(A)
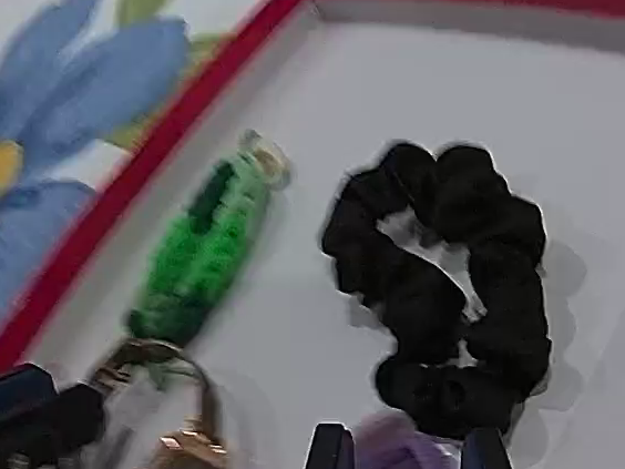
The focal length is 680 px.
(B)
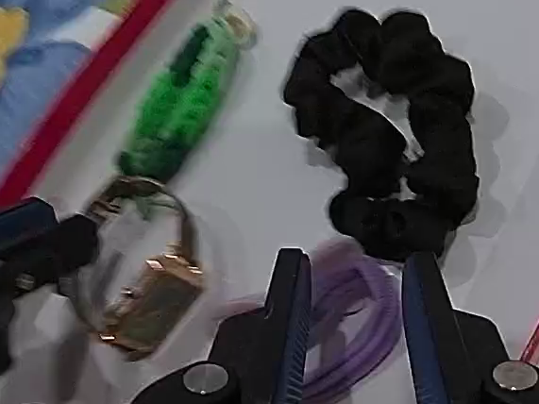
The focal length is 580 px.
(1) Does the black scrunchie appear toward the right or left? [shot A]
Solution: right
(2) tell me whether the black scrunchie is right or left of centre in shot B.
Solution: right
